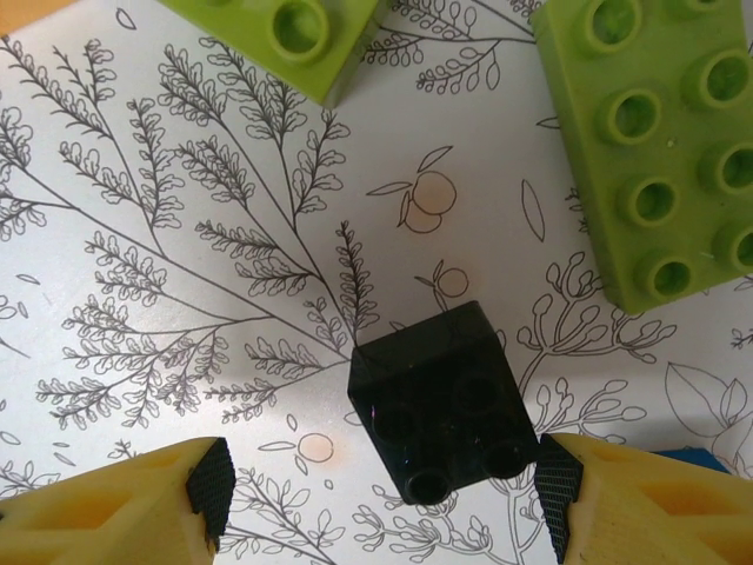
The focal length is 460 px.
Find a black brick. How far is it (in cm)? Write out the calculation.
Pixel: (441, 401)
Endpoints: (407, 327), (470, 484)
Size in pixels = sqrt((470 - 407)**2 + (484 - 327)**2) = 169 px
True size ~ 3.6 cm
Depth = focal length * true size / size in pixels = 460 * 3.6 / 169 = 9.8 cm
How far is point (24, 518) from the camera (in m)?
0.06
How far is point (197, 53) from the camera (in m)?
0.09
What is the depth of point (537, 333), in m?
0.11
